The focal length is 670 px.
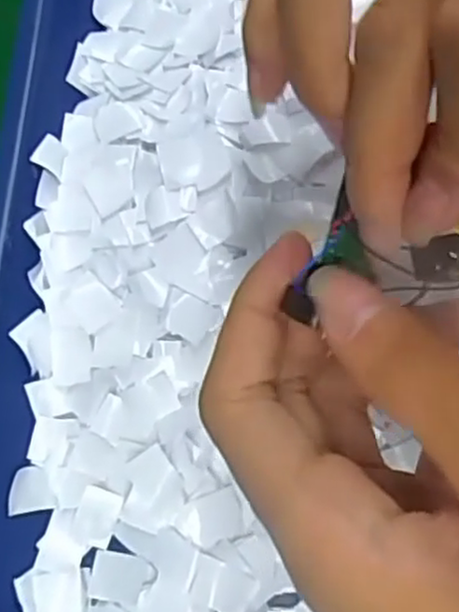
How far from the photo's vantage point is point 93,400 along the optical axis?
0.846ft

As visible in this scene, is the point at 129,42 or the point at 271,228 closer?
the point at 271,228

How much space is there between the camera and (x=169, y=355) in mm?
252

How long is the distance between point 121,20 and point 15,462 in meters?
0.184

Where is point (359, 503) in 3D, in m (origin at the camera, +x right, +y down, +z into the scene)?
(0.025, 0.037, 0.136)

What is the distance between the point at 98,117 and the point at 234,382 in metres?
0.147

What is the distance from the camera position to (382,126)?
0.137 meters

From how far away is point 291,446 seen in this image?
146 millimetres

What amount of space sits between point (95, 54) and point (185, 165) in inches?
2.79

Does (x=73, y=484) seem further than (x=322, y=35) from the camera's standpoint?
Yes

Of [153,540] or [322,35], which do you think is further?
[153,540]

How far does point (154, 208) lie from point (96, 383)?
0.225 feet

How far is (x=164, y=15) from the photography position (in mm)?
274

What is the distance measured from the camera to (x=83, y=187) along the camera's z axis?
0.828ft

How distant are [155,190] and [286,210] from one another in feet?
0.166

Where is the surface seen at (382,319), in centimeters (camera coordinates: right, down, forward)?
(3.3, 0.2, 14.5)

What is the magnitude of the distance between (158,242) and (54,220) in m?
0.042

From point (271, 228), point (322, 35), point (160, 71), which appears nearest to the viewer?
point (322, 35)

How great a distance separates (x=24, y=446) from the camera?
0.254 m

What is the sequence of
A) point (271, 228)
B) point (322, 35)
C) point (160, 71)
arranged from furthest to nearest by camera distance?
point (160, 71)
point (271, 228)
point (322, 35)

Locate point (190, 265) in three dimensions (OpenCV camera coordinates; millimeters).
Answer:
(-14, -16, 243)

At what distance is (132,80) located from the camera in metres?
0.266

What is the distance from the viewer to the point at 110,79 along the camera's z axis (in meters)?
0.268
